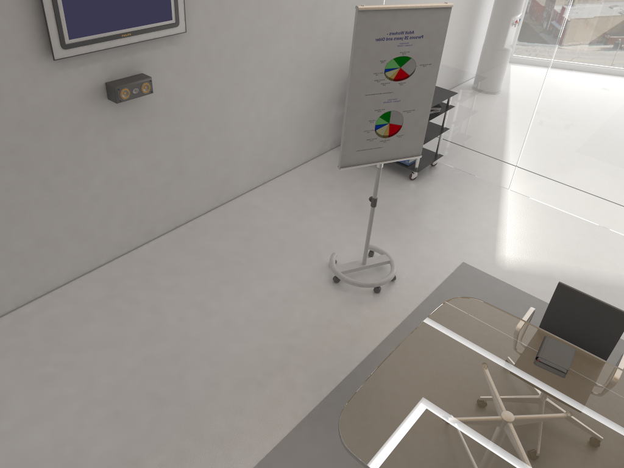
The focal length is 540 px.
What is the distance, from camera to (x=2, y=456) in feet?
9.67

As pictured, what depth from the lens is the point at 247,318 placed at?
155 inches

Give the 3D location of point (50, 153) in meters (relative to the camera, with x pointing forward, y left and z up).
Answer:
(3.55, 1.72, 0.53)

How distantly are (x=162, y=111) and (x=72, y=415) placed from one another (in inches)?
87.7

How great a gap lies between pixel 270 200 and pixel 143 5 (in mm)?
2177

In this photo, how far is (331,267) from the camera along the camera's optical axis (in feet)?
14.2

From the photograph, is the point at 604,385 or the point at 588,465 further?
the point at 604,385

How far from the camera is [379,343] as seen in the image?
150 inches

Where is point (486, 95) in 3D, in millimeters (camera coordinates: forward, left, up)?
(5482, -1771, 1406)

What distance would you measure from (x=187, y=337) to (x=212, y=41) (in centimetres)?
226

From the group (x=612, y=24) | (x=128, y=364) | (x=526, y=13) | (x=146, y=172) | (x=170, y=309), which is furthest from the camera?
(x=526, y=13)

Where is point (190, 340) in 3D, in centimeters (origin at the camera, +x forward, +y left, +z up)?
(372, 84, -73)

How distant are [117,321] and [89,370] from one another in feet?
1.47

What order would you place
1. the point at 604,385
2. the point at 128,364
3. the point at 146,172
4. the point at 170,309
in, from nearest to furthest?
the point at 604,385 < the point at 128,364 < the point at 170,309 < the point at 146,172

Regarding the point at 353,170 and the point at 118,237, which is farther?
the point at 353,170

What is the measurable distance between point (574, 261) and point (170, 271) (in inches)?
137

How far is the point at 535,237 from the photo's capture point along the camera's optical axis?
5.05m

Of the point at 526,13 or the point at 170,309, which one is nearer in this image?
the point at 170,309

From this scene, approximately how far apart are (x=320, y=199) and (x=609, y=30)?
289 cm

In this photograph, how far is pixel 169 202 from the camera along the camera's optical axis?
4578mm

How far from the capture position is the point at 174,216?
4696mm

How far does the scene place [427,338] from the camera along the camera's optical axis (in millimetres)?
2890

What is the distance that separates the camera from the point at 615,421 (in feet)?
8.32
